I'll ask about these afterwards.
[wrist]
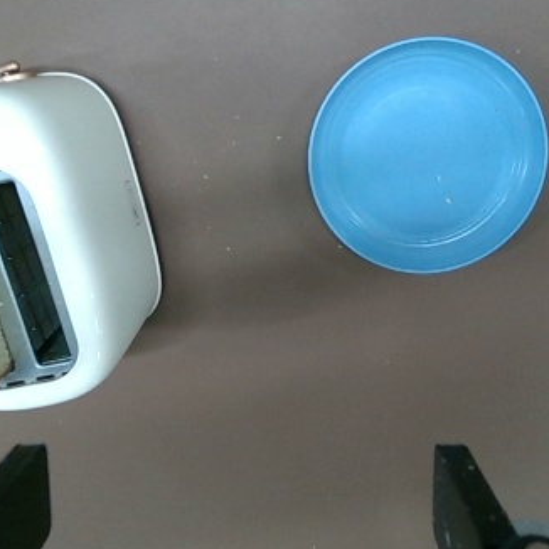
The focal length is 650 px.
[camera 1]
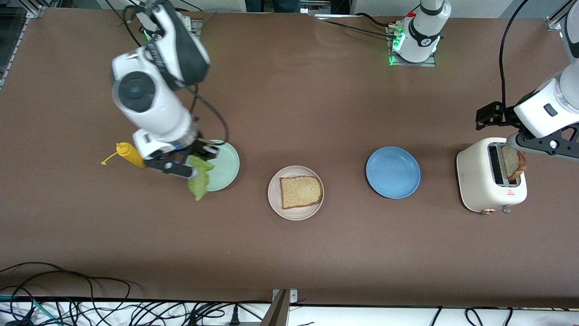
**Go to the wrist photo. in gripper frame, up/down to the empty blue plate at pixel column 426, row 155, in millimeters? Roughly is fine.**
Up: 74mm.

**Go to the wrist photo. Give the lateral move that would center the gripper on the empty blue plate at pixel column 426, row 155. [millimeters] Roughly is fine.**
Right: 130mm.

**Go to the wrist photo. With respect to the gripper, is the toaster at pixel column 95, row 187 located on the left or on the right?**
Left.

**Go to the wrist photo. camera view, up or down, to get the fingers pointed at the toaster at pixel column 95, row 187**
Up.

